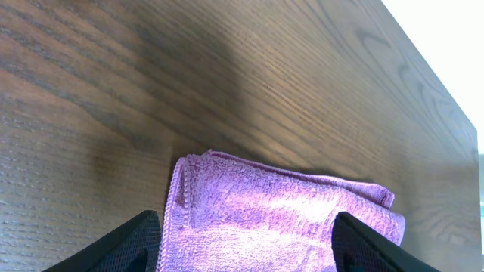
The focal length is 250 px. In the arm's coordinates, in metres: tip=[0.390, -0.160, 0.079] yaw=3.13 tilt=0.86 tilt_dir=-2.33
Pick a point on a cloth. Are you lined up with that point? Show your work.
Cloth: at (251, 211)
Where the gripper would land if it went straight down: (159, 199)
Error right in the picture ≈ 0.067 m
Error up in the picture ≈ -0.011 m
Picture right, in the arm's axes = (cos(yaw), sin(yaw)) = (cos(3.13), sin(3.13)) = (-1.000, 0.012)
Picture up, in the arm's axes = (-sin(yaw), cos(yaw)) = (-0.012, -1.000)
Move = error right * picture right + error up * picture up = 0.067 * (-1.000, 0.012) + (-0.011) * (-0.012, -1.000) = (-0.067, 0.012) m
New position = tip + move = (0.390, -0.160) + (-0.067, 0.012) = (0.323, -0.148) m
Distance to move = sqrt((-0.067)^2 + 0.012^2) = 0.068 m
Lined up (within 0.02 m)? 0.068 >= 0.02, so no
